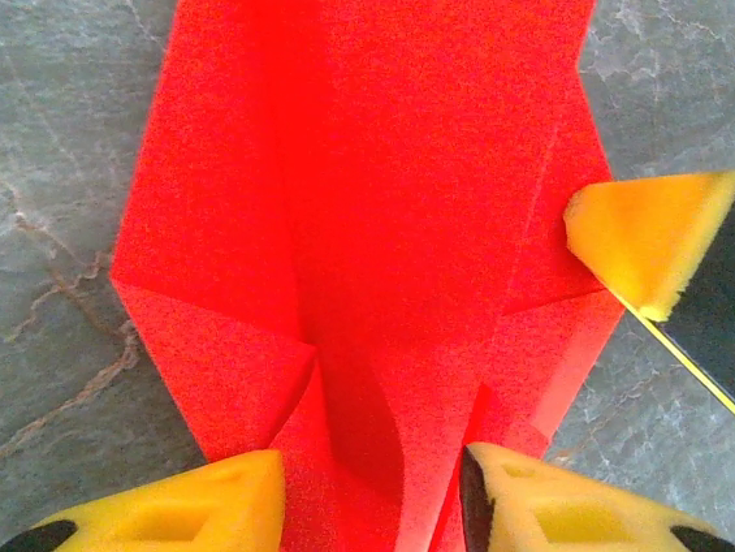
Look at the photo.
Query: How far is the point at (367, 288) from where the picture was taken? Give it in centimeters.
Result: 10.3 centimeters
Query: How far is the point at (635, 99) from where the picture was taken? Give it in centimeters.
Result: 18.1 centimeters
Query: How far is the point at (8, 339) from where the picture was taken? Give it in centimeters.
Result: 9.3 centimeters
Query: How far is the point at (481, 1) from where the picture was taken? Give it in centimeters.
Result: 9.5 centimeters
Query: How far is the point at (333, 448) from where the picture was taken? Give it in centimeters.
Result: 11.0 centimeters
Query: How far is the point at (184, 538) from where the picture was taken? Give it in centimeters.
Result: 7.2 centimeters
